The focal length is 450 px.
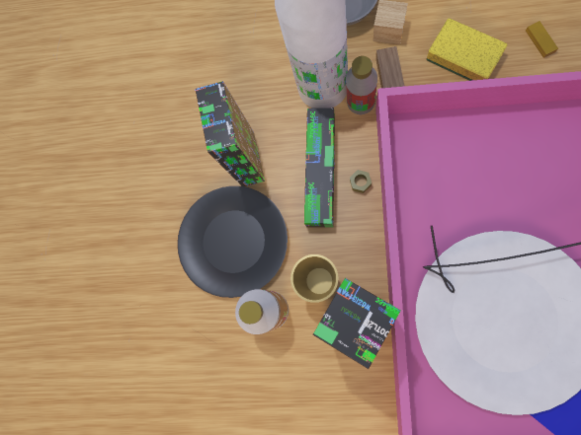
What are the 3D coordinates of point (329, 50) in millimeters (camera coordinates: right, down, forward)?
(52, -223, 599)

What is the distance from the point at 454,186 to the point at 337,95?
0.24m

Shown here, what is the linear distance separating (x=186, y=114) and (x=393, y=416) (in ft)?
1.99

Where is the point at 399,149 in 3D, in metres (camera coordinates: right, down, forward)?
(0.180, -0.113, 0.738)

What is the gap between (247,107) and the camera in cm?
79.3

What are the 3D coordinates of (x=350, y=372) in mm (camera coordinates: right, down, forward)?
(92, 239, 688)

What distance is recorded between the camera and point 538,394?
0.63 m

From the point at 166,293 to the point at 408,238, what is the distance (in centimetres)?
40.7

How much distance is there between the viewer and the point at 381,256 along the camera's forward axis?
2.340 ft

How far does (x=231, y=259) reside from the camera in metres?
0.74

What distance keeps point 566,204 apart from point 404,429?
419 millimetres

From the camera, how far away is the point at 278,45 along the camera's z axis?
80.7 centimetres

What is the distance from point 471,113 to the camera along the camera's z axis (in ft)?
2.40

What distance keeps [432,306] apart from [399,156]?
24.6cm

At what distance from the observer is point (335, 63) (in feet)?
2.10

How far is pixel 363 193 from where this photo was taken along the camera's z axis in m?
0.74

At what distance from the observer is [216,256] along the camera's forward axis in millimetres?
748
